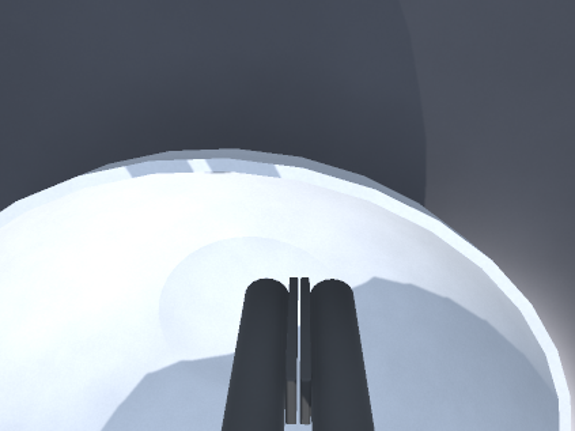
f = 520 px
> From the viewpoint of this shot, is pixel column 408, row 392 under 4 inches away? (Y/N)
N
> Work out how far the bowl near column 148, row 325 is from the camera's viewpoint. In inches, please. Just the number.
8
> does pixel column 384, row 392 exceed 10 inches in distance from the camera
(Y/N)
N
